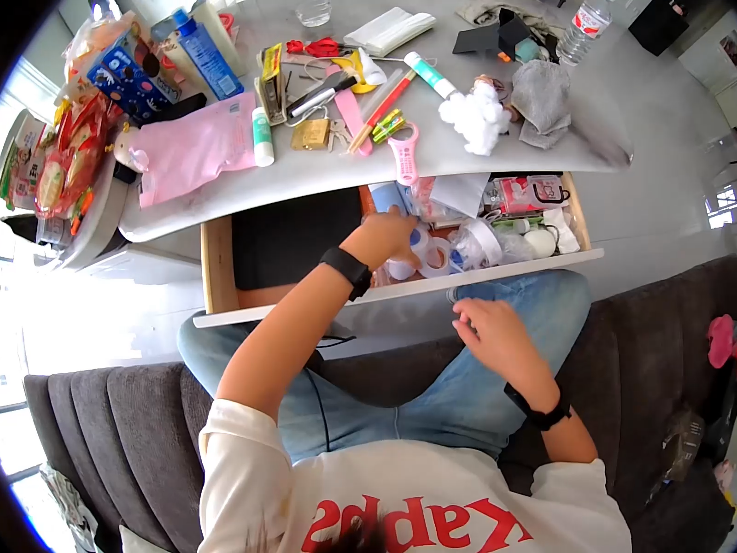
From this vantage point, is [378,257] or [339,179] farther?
[339,179]

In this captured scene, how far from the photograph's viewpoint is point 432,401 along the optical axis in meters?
0.44

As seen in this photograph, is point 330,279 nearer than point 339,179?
Yes

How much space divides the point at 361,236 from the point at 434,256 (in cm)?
16.9

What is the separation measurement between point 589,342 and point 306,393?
0.55 meters

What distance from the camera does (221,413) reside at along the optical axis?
19.2cm

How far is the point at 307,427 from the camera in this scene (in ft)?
1.33

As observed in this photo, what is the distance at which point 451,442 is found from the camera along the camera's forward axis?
1.193 feet

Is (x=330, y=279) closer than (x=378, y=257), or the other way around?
(x=330, y=279)

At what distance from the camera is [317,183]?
358mm

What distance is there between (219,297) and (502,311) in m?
0.42

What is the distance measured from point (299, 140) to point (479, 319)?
0.33 m

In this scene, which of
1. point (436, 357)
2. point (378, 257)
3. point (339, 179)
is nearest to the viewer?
point (378, 257)

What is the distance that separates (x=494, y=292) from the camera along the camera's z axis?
587 mm

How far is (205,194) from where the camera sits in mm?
362

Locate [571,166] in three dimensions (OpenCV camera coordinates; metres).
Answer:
(0.312, -0.177, 0.336)

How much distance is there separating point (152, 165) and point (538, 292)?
2.226 feet

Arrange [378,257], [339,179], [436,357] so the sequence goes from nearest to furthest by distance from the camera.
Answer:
1. [378,257]
2. [339,179]
3. [436,357]

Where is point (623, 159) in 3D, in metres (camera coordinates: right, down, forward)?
(0.465, -0.224, 0.331)

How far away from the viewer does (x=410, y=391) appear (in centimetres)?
53.7

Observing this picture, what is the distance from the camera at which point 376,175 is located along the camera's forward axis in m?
0.35

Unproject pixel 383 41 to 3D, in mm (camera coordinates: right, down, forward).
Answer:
(14, -397, 357)

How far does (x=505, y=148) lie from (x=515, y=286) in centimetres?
29.3
